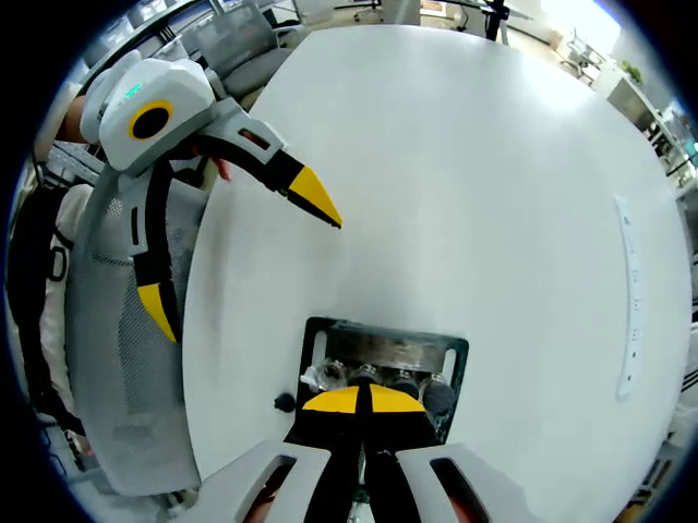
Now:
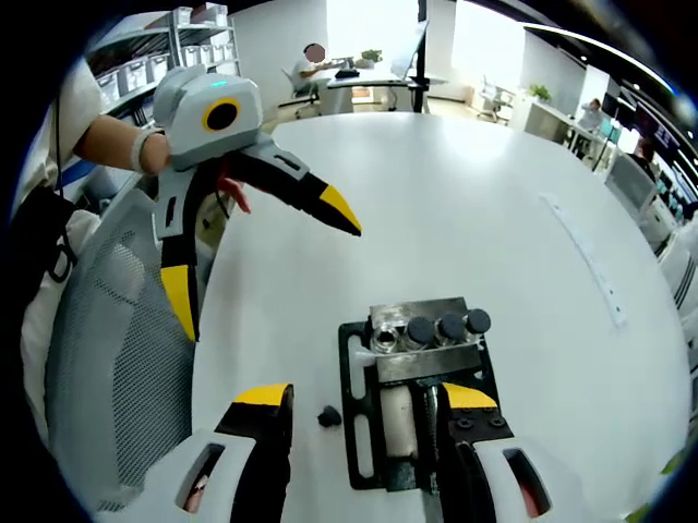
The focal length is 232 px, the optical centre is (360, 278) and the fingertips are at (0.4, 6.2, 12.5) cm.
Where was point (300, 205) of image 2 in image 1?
[273, 187]
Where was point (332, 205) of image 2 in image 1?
[302, 196]
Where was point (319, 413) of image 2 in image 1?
[276, 397]
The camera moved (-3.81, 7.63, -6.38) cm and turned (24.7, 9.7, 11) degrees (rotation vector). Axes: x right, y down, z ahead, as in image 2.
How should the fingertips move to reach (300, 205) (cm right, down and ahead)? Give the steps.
In image 1: (273, 187)
Lens distortion: large, but it has little effect on this depth
With the camera's turn undone = (273, 187) rotated by (-24.7, -9.7, -11) degrees = (224, 310)
Shift in y = 310 - 205 = 105 px
Pixels from centre = 310 - 278 = 32 px
Depth = (focal length · move down - pixels from centre · move ahead) / shift = (232 · 7.63 - 32 · (-6.38)) / 105 = (1770.16 - (-204.16)) / 105 = 1974.32 / 105 = 18.8 cm
Right of the camera ≈ -5.2 cm
Down from the camera ≈ -6.3 cm
From the fingertips = (right, down, depth) - fingertips = (-5.2, -6.3, 18.8) - (0.4, 6.2, 12.5) = (-5.6, -12.5, 6.3) cm
Between the fingers? no
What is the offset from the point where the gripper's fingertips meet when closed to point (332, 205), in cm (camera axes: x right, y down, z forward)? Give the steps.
In image 1: (302, 196)
Lens distortion: small
With the camera's turn undone = (302, 196) rotated by (-24.7, -9.7, -11) degrees = (256, 314)
Shift in y = 314 - 205 = 109 px
Pixels from centre = 314 - 278 = 36 px
Depth = (focal length · move down - pixels from centre · move ahead) / shift = (232 · 7.63 - 36 · (-6.38)) / 109 = (1770.16 - (-229.68)) / 109 = 1999.84 / 109 = 18.3 cm
Right of the camera ≈ -2.3 cm
Down from the camera ≈ -6.0 cm
From the fingertips = (right, down, depth) - fingertips = (-2.3, -6.0, 18.3) - (0.4, 6.2, 12.5) = (-2.7, -12.2, 5.8) cm
Between the fingers? no
